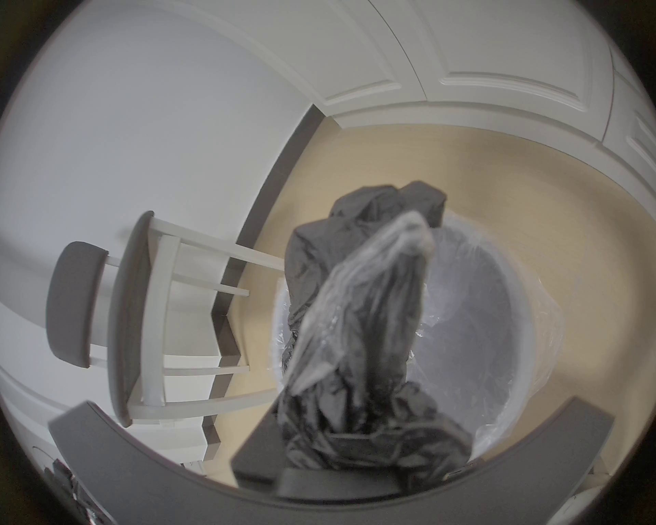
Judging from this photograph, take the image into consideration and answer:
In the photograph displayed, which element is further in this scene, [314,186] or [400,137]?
[314,186]

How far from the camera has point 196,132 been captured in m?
0.465

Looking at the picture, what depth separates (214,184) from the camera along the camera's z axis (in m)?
0.601

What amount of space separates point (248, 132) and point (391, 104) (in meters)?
0.549

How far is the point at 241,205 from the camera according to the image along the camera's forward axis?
0.712m

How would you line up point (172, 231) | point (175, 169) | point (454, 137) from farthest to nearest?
point (175, 169) > point (454, 137) > point (172, 231)

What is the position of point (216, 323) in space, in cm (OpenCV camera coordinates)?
(-57.2, 30.7, 79.2)

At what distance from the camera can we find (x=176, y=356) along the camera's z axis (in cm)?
50.2

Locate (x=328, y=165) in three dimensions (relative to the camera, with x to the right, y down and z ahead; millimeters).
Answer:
(3, -361, 604)

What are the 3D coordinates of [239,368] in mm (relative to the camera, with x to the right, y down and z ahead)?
(-359, 426, 608)

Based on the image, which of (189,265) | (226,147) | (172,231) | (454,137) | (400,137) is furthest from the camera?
(189,265)

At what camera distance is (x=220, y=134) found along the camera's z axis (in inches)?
20.62

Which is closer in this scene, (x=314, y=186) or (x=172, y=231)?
(x=172, y=231)

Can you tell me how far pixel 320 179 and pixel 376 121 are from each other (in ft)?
0.926

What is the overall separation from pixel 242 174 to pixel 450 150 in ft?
2.416

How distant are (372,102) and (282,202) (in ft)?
1.742

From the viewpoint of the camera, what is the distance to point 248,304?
745mm

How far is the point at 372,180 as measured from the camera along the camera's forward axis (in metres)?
0.457

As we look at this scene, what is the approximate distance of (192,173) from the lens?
53.1cm

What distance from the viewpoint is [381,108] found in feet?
1.349

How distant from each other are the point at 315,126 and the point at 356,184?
515 mm

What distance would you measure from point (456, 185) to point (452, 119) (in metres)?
0.197
